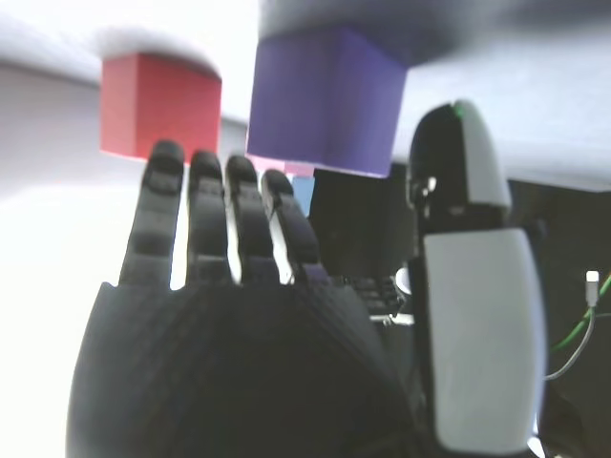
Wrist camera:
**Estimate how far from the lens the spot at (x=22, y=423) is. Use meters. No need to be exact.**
0.33 meters

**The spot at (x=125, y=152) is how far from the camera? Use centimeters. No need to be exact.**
20 centimeters

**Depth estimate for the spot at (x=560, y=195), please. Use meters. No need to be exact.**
0.67 meters

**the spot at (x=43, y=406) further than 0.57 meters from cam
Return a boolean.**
False

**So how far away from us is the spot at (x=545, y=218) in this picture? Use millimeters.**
703 millimeters

